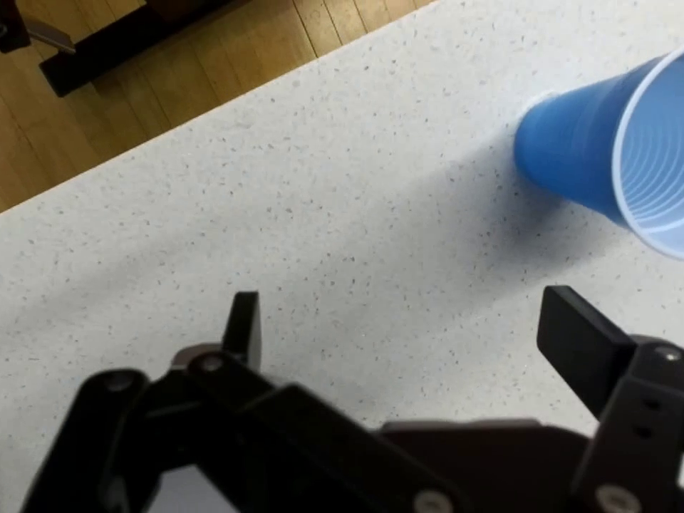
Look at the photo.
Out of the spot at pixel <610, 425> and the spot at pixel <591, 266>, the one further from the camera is the spot at pixel <591, 266>.
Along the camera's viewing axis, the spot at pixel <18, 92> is 1049 mm out.
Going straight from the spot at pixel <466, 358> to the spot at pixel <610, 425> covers 284 mm.
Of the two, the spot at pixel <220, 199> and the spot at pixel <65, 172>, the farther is the spot at pixel <65, 172>.
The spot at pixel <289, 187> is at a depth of 319 mm.
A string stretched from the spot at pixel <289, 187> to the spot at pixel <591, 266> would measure 208 mm.
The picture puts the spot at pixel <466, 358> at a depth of 365 mm.
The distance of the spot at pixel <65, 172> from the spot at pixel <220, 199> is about 964 mm.
